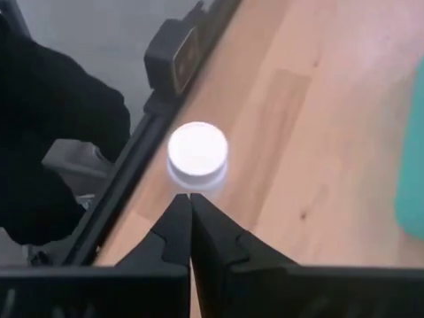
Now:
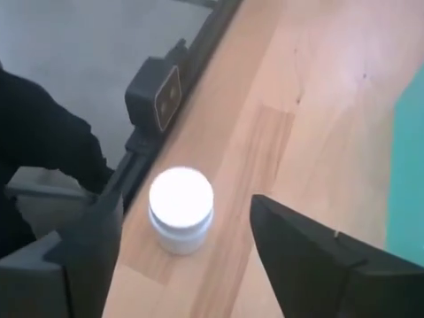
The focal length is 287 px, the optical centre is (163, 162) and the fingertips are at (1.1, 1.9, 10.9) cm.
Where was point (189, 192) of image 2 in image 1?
[206, 145]
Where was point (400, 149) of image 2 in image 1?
[417, 109]
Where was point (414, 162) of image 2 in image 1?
out of view
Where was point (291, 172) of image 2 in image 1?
[306, 131]
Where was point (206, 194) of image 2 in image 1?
[221, 145]
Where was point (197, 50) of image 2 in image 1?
[216, 12]
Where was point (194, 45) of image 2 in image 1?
[213, 7]
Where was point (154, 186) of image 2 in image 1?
[172, 140]
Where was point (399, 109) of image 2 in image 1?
[421, 70]
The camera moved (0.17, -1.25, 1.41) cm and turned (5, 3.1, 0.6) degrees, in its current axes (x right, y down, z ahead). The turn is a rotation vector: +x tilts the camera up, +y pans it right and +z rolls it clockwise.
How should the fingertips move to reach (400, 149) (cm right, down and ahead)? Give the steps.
In image 1: (417, 109)
Lens distortion: small
Corrected for the turn = (417, 109) rotated by (-5, -3.1, -0.6) degrees = (387, 134)
Parallax in y = 134 - 149 = -15 px
Pixels from centre = 134 - 162 = -28 px
Depth = (focal length * move down - pixels from centre * move ahead) / parallax = (287 * (-1.25) - (-28) * 1.41) / (-15) = (-358.75 - (-39.48)) / (-15) = -319.27 / (-15) = 21.3 cm
Right of the camera ≈ 17.8 cm
Down from the camera ≈ -1.0 cm
Offset = (right, down, depth) - fingertips = (17.8, -1.0, 21.3) - (1.1, 1.9, 10.9) = (16.7, -2.9, 10.4) cm
Is that point where the fingertips would close? no
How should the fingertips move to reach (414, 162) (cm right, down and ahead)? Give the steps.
In image 1: out of view, so can't triangulate
Estimated depth ≈ 19.4 cm
Right of the camera ≈ 17.2 cm
Down from the camera ≈ 0.0 cm
Offset = (right, down, depth) - fingertips = (17.2, 0.0, 19.4) - (1.1, 1.9, 10.9) = (16.1, -1.9, 8.5) cm
Is that point where the fingertips would close? no
